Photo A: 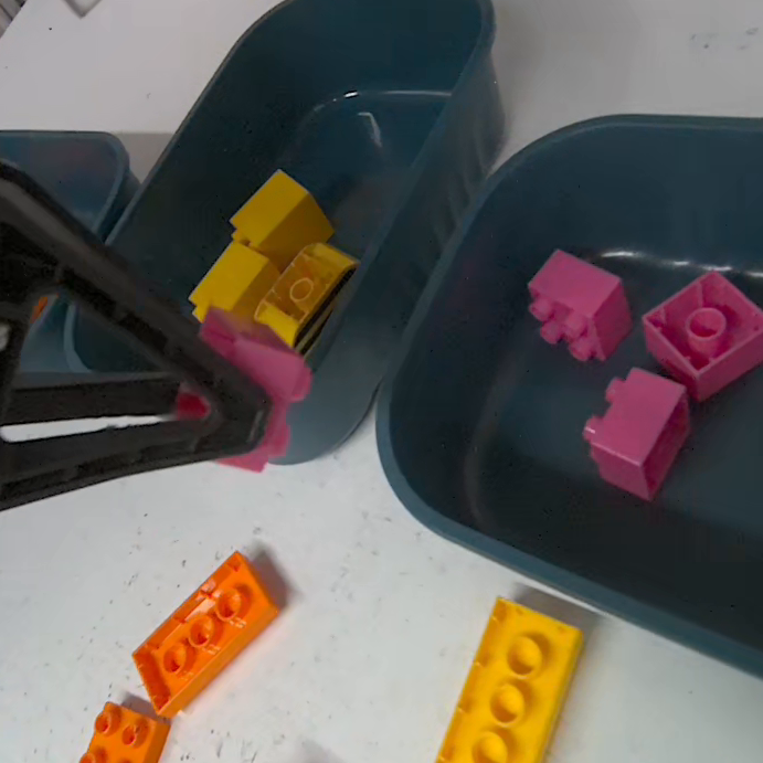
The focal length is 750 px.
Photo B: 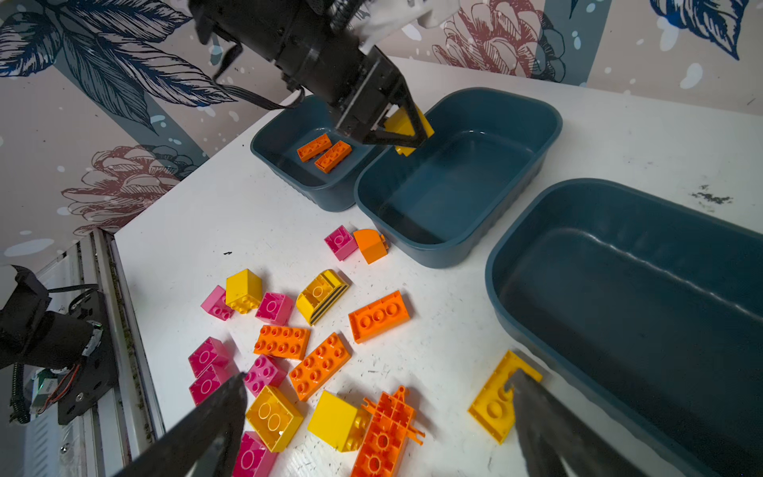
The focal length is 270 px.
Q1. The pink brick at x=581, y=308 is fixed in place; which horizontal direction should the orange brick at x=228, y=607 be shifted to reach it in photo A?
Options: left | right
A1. right

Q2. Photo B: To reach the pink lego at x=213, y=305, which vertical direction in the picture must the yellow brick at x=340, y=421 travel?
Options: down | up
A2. up

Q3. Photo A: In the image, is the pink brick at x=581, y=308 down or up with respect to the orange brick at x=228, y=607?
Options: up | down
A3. up

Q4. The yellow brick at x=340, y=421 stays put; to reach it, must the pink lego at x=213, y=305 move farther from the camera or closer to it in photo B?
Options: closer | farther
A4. closer

